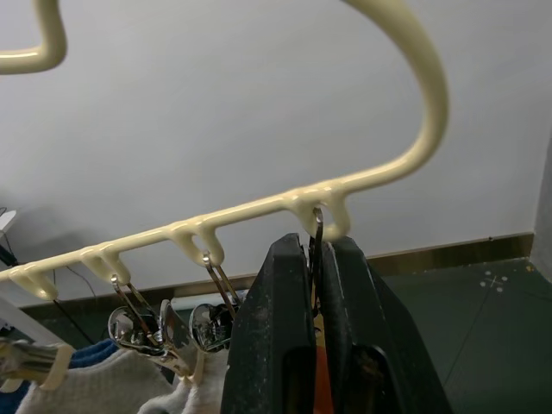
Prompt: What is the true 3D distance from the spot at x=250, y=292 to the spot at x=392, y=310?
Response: 1.2 inches.

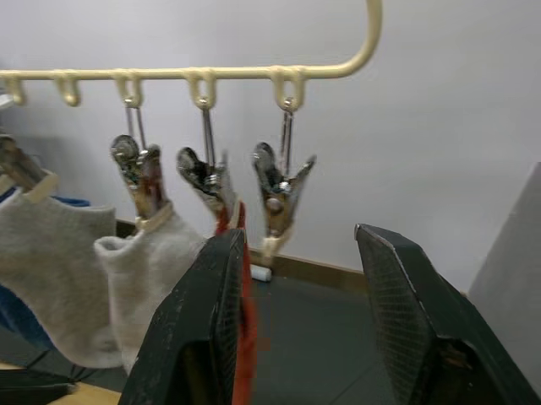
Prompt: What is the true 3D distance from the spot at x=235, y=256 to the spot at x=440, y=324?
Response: 1.9 inches.

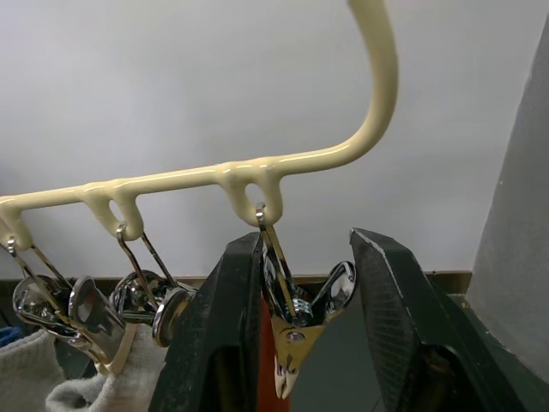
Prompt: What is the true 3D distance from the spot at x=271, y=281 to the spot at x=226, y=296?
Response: 1.3 inches.

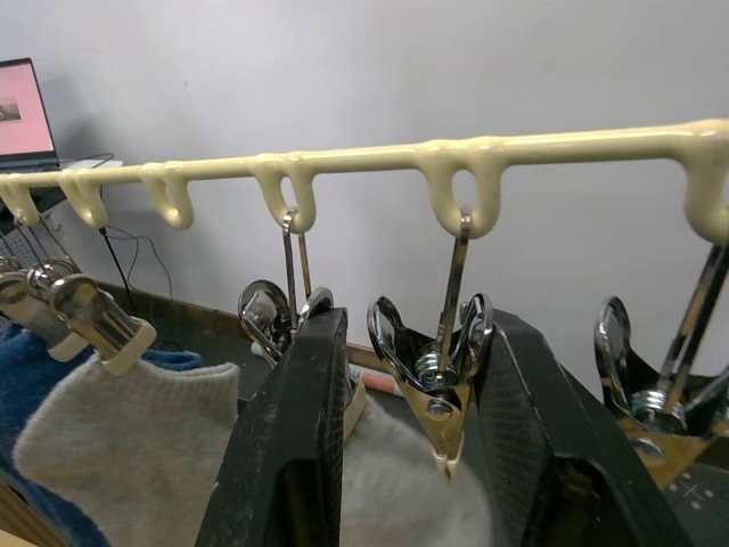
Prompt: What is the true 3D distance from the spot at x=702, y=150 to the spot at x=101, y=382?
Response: 6.9 inches.

